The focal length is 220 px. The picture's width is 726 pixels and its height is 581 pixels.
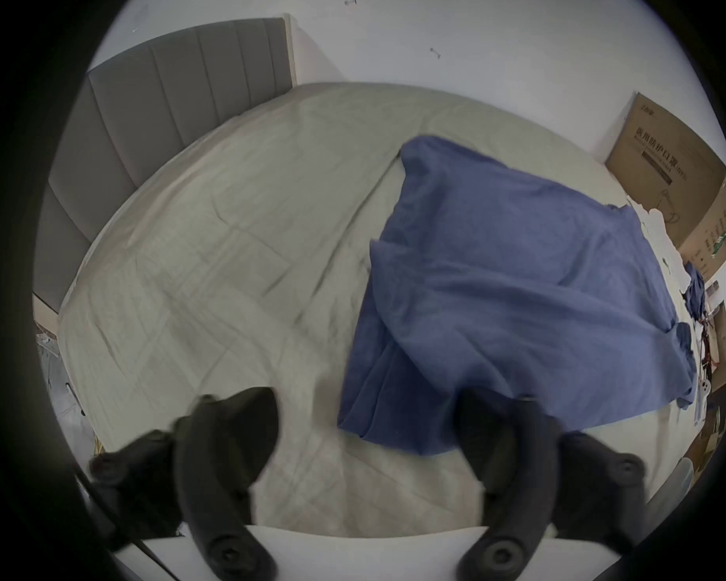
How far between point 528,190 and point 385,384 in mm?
320

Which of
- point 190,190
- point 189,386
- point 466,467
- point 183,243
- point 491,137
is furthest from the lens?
point 491,137

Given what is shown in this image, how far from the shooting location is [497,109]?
21.26 inches

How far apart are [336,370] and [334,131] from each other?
0.361 m

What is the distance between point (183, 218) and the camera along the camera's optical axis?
0.208 metres

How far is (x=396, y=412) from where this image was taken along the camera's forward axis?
115mm

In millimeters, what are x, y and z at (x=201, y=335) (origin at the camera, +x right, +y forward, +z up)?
(-123, 138, -34)

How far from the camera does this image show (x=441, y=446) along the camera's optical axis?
0.322 ft

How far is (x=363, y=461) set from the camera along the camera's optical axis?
0.336ft

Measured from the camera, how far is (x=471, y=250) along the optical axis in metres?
0.178

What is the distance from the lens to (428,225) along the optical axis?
0.629 feet

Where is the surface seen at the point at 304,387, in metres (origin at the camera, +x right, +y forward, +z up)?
(-0.036, 0.124, -0.059)

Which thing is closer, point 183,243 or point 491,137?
point 183,243

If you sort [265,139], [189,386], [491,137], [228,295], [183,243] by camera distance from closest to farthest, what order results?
[189,386], [228,295], [183,243], [265,139], [491,137]

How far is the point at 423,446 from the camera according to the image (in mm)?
103

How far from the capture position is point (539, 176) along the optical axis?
0.885 ft

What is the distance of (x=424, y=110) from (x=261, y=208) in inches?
18.03

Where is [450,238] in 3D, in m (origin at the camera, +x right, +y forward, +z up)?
(0.078, 0.184, 0.046)

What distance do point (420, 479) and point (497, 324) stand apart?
115mm

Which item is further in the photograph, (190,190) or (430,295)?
(190,190)

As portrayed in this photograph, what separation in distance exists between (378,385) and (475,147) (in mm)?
387

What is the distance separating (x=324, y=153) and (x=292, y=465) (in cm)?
33.0

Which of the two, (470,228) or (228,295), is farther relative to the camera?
(470,228)
